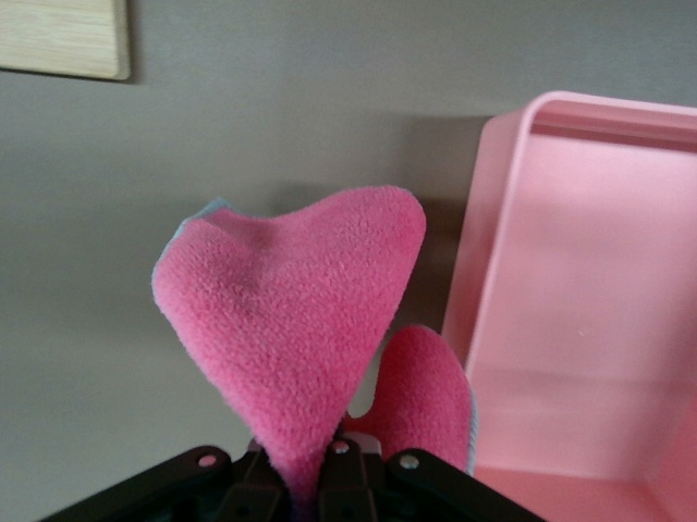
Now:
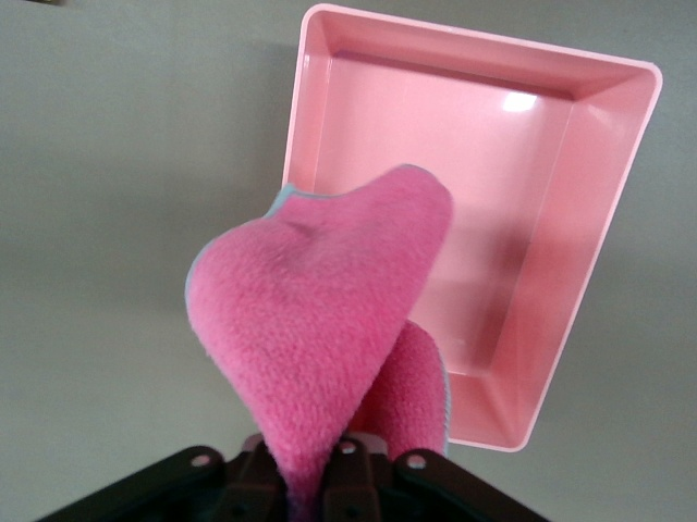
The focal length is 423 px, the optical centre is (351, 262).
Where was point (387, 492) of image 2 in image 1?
on the gripper
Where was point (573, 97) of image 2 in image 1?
out of view
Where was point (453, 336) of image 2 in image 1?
[612, 440]
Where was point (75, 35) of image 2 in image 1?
[154, 119]
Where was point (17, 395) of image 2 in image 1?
out of view
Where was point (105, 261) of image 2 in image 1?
[189, 379]
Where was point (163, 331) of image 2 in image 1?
hidden
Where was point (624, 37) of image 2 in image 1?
out of view
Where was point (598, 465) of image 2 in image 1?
out of view
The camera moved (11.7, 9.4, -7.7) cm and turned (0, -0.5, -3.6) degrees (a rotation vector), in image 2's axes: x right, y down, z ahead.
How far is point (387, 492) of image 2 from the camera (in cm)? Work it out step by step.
In image 1: it moves with the camera, so can't triangulate
Estimated depth ≈ 10.7 cm
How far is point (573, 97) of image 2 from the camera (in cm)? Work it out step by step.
In image 1: out of view, so can't triangulate
Estimated depth ≈ 36.3 cm
